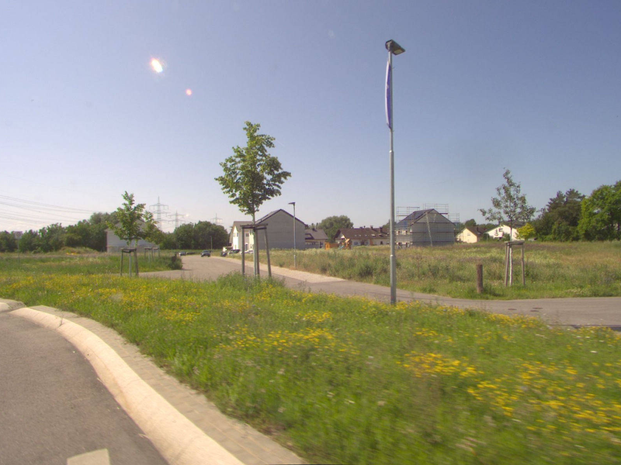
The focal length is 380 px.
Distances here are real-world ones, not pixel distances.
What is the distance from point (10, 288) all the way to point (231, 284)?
6.16 meters

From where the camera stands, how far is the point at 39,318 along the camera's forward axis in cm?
750

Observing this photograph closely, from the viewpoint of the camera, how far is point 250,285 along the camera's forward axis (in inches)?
375

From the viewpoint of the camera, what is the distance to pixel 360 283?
716 inches

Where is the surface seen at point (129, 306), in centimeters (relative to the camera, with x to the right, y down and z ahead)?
(-333, 130, 697)

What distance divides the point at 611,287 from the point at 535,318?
6303mm

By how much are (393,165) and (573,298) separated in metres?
7.48

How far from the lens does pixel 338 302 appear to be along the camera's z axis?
7.43m

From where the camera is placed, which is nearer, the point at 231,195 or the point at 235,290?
the point at 235,290

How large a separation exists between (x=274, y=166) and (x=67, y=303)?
5520 mm

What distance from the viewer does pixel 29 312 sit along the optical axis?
798 centimetres

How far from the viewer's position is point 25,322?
7.31 m

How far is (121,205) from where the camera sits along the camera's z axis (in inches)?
685

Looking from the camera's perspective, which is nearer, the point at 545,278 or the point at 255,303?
the point at 255,303

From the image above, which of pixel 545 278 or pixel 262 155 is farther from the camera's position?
pixel 545 278

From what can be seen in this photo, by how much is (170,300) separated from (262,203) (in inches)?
165

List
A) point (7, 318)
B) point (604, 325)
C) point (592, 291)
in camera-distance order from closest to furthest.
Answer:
point (7, 318) < point (604, 325) < point (592, 291)

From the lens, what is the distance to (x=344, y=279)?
2001 centimetres

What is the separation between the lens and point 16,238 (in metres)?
34.4

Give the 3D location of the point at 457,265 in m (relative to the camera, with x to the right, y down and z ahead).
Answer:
(8.64, 1.87, 22.47)

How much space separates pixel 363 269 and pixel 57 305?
14.0m

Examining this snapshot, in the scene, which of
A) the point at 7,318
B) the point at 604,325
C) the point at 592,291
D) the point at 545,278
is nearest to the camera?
the point at 7,318

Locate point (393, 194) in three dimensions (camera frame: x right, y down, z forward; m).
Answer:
(2.06, -0.91, 9.48)
